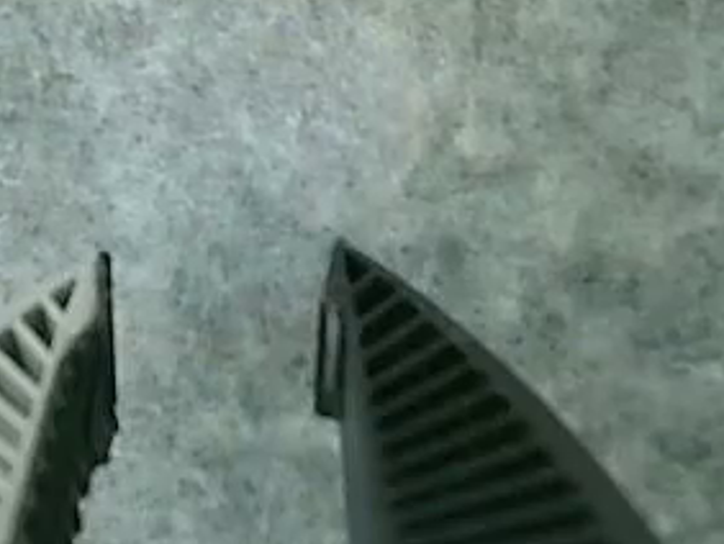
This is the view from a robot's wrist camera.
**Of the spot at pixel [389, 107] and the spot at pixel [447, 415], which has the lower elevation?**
spot at pixel [389, 107]

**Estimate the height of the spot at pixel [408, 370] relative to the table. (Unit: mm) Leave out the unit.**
44

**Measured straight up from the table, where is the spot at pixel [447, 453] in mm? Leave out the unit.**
54

